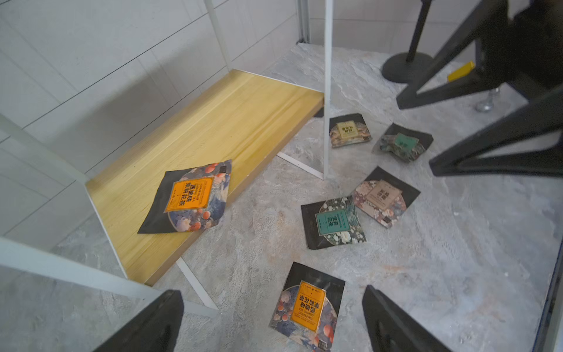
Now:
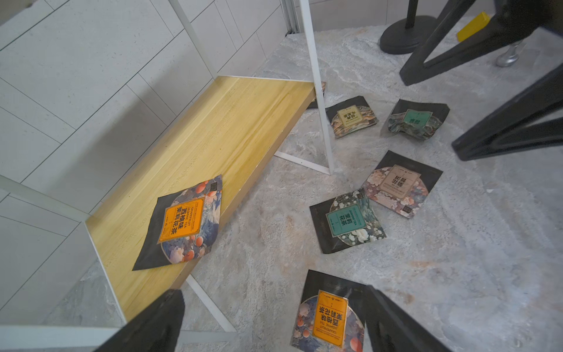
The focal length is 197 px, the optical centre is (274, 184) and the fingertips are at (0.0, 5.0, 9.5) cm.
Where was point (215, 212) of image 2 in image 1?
[223, 192]
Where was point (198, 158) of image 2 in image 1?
[208, 142]
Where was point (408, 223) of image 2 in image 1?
[386, 232]
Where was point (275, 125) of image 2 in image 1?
[284, 124]
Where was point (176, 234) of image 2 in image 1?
[184, 206]
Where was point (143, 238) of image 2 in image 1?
[149, 206]
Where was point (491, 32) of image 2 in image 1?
[471, 79]
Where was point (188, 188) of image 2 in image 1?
[197, 167]
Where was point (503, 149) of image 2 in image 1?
[465, 171]
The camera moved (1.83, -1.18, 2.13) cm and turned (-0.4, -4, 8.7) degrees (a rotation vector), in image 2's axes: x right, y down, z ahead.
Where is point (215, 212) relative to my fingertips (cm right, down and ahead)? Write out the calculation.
In image 1: (223, 192)
Lens distortion: small
Without the rotation = (223, 192) rotated by (0.4, 4, -8.7) degrees = (239, 197)
Parallax in x = 239 - 215 = 24 px
Pixels from centre = 239 - 274 = -35 px
Depth = (focal length * move right - pixels from centre * move ahead) / parallax = (197 * 1.83 - (-35) * 2.13) / 24 = (360.51 - (-74.55)) / 24 = 435.06 / 24 = 18.1 cm
Right of the camera ~ -5.4 cm
Down from the camera ~ 2.4 cm
Offset = (right, down, depth) - fingertips = (-5.4, 2.4, 18.1) - (0.0, 5.0, 9.5) = (-5.4, -2.6, 8.6) cm
Would the fingertips close on that exact spot? no
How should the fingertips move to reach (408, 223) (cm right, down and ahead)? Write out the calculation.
In image 1: (386, 232)
Lens distortion: small, but non-square pixels can throw off triangulation
Depth by eye ~ 26.7 cm
Right of the camera ~ 18.2 cm
Down from the camera ~ 5.0 cm
Offset = (right, down, depth) - fingertips = (18.2, 5.0, 26.7) - (0.0, 5.0, 9.5) = (18.2, 0.0, 17.2) cm
Would the fingertips close on that exact spot? no
